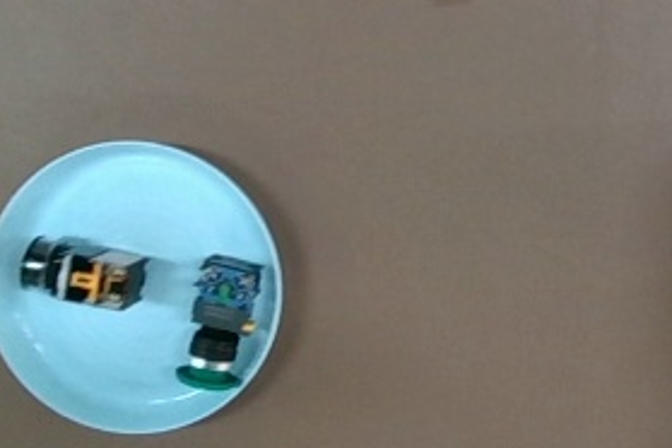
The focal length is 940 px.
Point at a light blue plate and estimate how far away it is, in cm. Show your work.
Location: (152, 198)
Endpoints: (132, 143), (132, 432)
Size in pixels = 432 − 143 = 289 px
Real size ≈ 18.3 cm
Depth = focal length × real size ÷ size in pixels = 940 × 18.3 ÷ 289 = 59.5 cm
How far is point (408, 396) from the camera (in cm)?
60.5
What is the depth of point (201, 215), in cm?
59.4
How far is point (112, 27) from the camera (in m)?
0.588
